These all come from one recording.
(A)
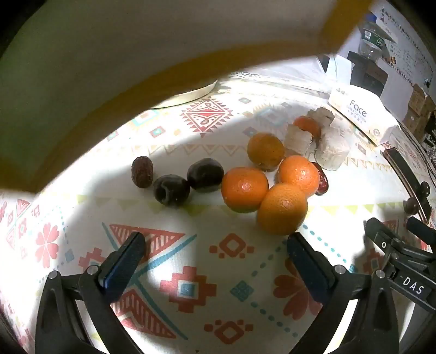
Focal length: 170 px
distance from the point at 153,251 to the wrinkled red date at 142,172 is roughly 0.066 metres
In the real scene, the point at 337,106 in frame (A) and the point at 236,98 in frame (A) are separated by 0.212 metres, point to point.
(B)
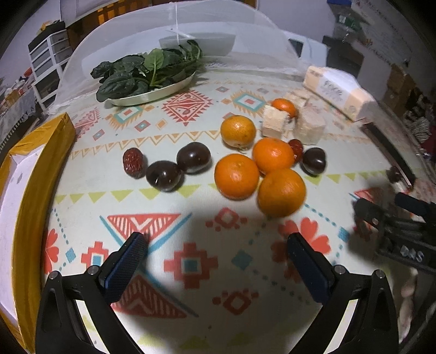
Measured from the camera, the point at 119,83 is 0.183 metres away.
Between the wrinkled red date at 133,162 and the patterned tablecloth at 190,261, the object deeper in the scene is the wrinkled red date.
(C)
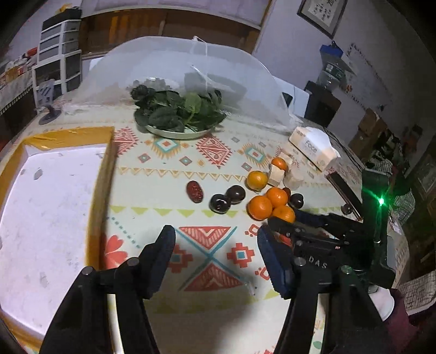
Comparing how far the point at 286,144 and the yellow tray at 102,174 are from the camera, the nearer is the yellow tray at 102,174.
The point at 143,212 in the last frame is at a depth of 0.197 metres.
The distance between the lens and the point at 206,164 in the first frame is 0.126 metres.
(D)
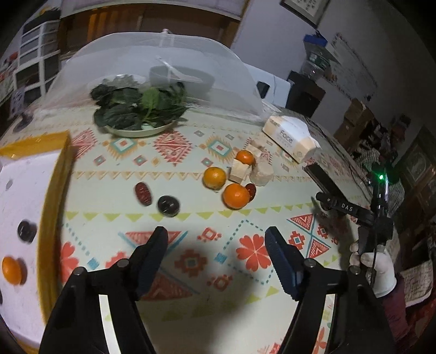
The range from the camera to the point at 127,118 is 0.246 metres.
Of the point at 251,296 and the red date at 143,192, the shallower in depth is the point at 251,296.
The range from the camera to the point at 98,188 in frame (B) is 0.138 metres.
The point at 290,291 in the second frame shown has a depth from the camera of 0.093 metres.
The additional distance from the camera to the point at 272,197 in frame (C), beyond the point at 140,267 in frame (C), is 0.172 metres.
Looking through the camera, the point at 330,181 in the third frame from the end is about 0.148 metres away.
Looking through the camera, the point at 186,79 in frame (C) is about 0.393 metres away.
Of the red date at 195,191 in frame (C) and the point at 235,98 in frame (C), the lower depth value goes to the red date at 195,191 in frame (C).
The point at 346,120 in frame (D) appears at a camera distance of 1.940 metres.
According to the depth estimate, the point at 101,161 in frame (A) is 0.165 metres from the camera.
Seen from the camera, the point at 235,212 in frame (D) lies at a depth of 0.239 metres.
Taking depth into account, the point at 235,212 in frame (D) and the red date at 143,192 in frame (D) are 0.130 metres apart.
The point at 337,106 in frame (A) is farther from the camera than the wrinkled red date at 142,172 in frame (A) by 0.110 metres.
